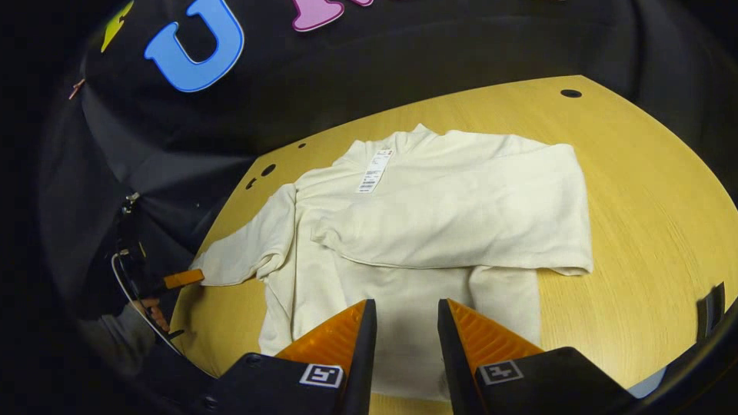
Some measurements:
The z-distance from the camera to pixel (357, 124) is 0.697m.
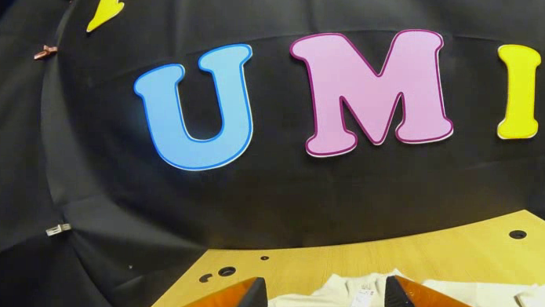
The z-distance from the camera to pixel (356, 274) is 0.500m.
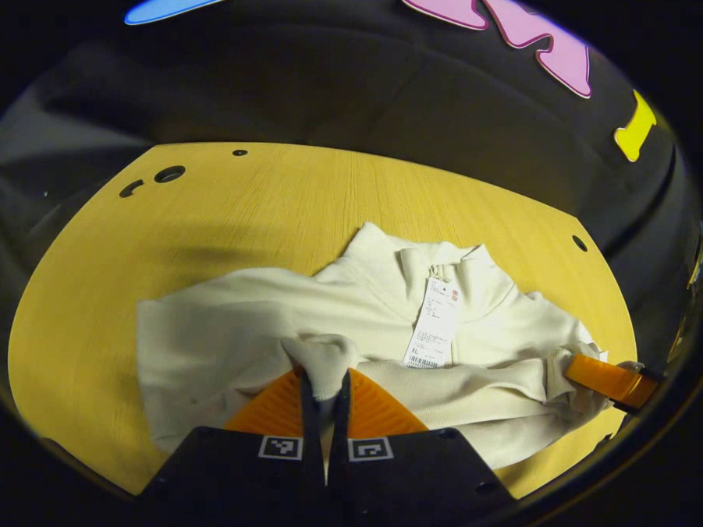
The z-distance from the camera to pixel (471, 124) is 0.295m.
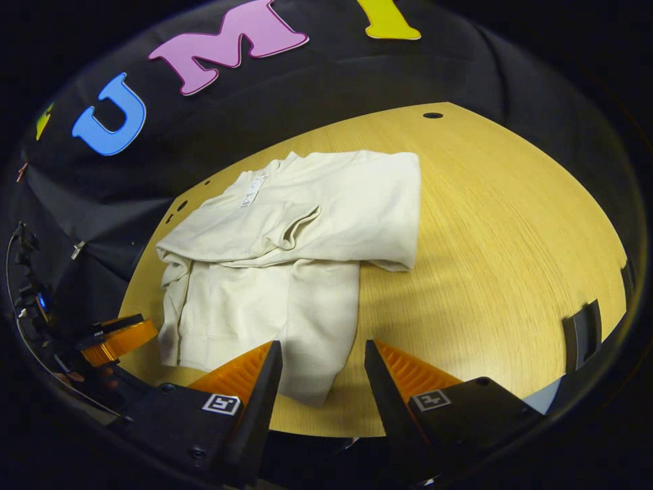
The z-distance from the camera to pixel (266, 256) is 0.281m.
